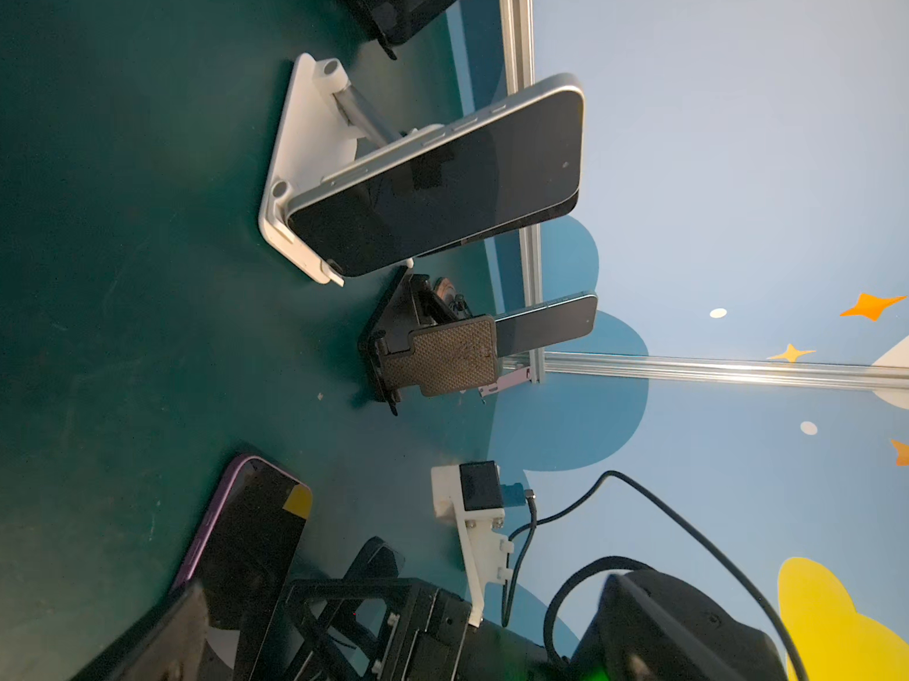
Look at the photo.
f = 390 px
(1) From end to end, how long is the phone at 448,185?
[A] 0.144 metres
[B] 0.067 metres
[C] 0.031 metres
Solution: [A] 0.144 metres
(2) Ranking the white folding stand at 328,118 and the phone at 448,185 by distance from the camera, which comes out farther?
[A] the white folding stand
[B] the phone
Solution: [A] the white folding stand
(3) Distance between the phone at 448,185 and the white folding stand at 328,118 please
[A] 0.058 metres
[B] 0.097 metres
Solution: [B] 0.097 metres
